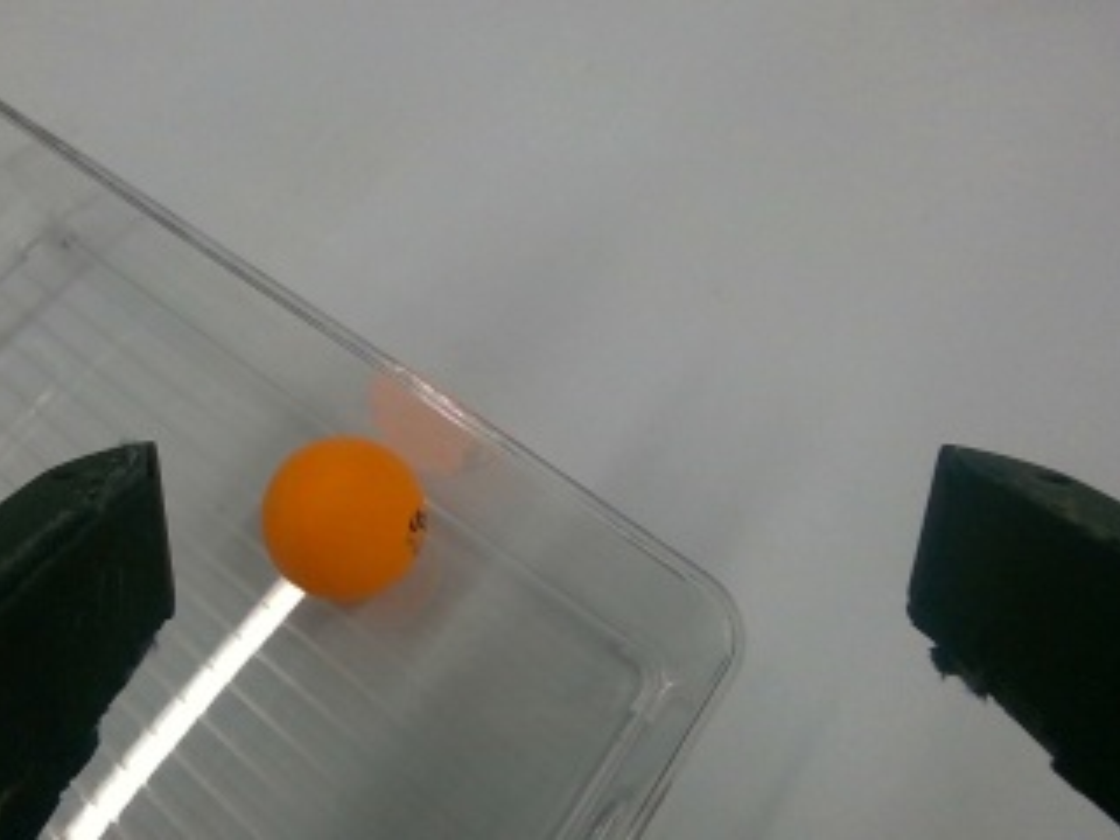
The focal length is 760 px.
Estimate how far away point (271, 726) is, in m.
0.199
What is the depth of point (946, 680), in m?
0.190
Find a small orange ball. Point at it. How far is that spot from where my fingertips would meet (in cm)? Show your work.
Where the fingertips would meet: pixel (537, 470), depth ≈ 11.4 cm
Small orange ball: pixel (344, 498), depth ≈ 17.8 cm
Ahead = object depth - fingertip depth = 17.8 - 11.4 = 6.4 cm
Right of the fingertips ≈ -4.0 cm
Down from the fingertips ≈ 1.1 cm
Distance = sqrt(ahead^2 + right^2 + down^2) = sqrt(6.4^2 + (-4.0)^2 + 1.1^2) = 7.6 cm
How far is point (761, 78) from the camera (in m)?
0.274
